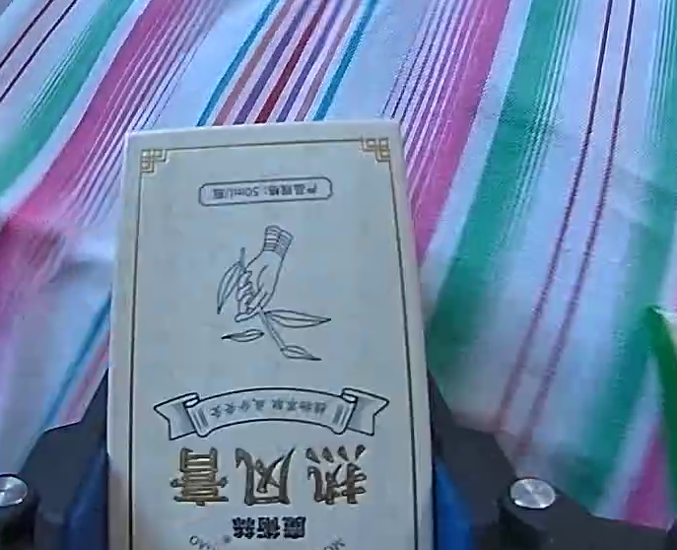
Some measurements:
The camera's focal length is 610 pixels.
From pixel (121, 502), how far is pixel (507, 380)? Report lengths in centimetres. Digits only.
9.3
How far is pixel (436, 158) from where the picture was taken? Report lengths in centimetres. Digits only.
15.9
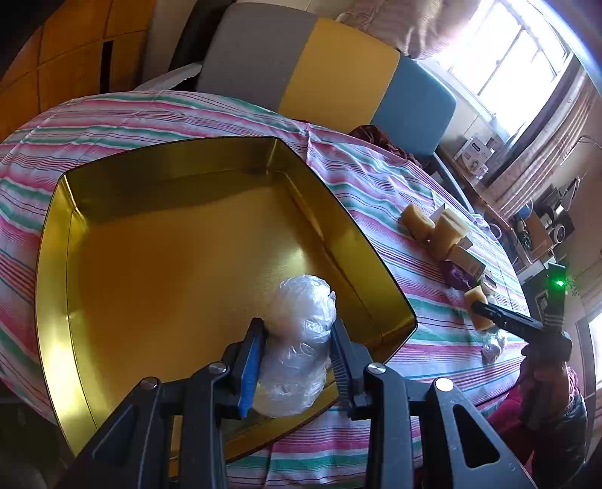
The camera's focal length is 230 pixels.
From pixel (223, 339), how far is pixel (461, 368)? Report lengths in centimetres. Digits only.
31.4
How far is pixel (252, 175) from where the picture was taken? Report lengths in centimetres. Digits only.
28.6
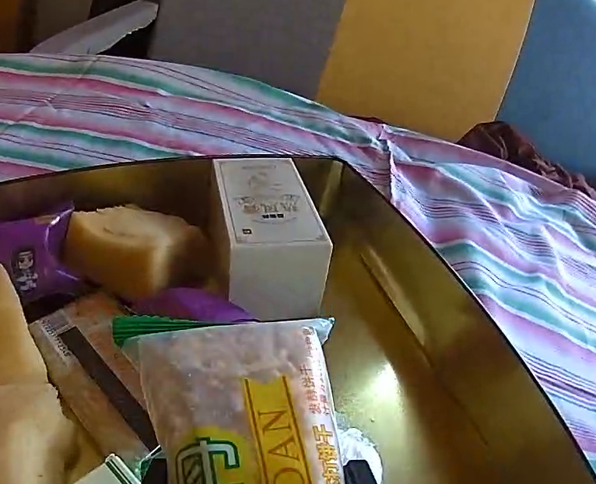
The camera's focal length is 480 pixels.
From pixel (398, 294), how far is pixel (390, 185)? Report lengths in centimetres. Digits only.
14.9
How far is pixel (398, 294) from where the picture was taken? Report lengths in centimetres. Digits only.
29.9
